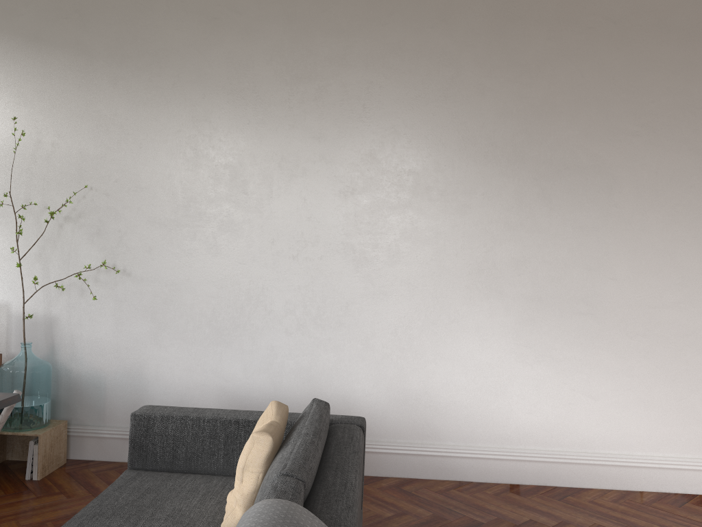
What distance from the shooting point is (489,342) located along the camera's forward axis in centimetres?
418

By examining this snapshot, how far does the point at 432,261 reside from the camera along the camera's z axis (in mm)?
4188

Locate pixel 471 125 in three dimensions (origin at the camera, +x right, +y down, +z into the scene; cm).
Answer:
(82, -103, 415)

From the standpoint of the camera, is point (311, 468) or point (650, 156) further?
point (650, 156)

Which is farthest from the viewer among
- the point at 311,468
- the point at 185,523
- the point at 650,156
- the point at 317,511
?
the point at 650,156

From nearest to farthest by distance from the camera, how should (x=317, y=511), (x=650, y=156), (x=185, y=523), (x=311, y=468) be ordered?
(x=317, y=511) → (x=311, y=468) → (x=185, y=523) → (x=650, y=156)

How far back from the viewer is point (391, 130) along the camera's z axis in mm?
4172

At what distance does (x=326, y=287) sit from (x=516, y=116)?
5.72 ft

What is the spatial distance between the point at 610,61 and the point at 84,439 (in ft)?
14.7

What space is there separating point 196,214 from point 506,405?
2529 millimetres

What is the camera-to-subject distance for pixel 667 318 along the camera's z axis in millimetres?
4130

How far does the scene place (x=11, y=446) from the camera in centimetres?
423

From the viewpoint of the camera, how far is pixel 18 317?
14.2 feet

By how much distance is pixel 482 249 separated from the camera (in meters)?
4.17

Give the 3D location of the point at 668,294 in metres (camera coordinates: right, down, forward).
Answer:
(2.15, 0.12, 4.13)

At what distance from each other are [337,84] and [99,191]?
1.83 metres

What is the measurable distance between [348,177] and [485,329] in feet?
4.61

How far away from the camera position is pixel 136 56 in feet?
13.9

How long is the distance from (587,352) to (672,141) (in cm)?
153

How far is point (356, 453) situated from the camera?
268 centimetres

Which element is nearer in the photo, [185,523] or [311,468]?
[311,468]

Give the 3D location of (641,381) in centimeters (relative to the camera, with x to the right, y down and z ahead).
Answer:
(198, 72, 415)

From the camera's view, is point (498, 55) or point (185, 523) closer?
point (185, 523)
